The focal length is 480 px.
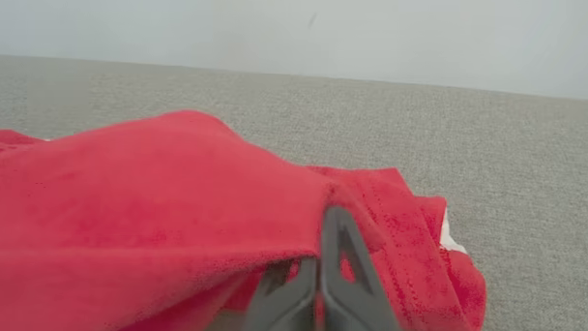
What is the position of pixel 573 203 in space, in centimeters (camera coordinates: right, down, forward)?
(14.5, 1.9, 23.2)

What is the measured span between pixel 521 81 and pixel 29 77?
0.49 m

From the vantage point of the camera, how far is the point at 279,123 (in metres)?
0.32

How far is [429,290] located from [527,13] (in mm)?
444

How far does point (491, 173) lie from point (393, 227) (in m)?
0.10

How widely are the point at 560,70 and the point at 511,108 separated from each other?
0.718 feet

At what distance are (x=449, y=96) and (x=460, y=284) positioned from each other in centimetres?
23.6

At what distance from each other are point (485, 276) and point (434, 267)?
4.1 centimetres

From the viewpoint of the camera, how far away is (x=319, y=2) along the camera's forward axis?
553mm

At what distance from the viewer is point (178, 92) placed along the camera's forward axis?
0.37 meters

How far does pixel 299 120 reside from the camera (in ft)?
1.07

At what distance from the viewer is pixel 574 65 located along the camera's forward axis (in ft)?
1.66

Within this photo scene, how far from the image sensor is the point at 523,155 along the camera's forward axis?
0.912 feet

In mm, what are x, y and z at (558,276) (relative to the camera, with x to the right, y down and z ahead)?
(114, 47, 190)

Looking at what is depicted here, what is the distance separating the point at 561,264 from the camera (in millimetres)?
196

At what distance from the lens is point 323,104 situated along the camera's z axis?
352mm

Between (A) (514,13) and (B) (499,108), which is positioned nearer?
(B) (499,108)

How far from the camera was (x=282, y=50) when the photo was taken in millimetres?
592

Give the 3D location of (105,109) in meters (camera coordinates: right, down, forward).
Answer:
(-0.127, -0.037, 0.340)
